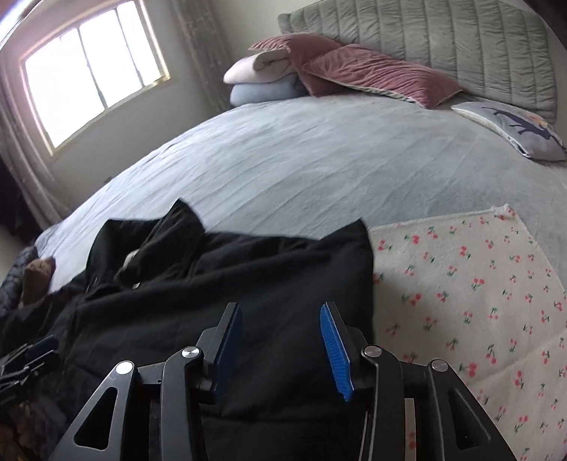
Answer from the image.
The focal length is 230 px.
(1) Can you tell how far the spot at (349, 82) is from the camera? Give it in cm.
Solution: 85.0 centimetres
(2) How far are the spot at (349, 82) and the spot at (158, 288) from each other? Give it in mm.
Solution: 1050 millimetres
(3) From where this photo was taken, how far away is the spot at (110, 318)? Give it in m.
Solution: 0.199 metres
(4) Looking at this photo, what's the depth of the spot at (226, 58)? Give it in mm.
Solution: 1728 millimetres
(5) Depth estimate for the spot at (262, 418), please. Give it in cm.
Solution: 11.3 centimetres
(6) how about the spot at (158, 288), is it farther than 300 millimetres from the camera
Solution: nope
